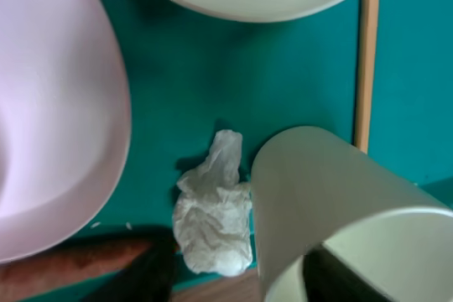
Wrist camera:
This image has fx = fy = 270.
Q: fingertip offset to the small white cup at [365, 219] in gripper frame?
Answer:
right 36 mm, then up 22 mm, then back 11 mm
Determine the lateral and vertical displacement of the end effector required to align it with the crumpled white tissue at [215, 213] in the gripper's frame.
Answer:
left 13 mm, then down 24 mm
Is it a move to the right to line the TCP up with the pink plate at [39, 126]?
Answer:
no
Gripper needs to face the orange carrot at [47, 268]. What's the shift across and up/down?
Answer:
left 108 mm, then down 54 mm
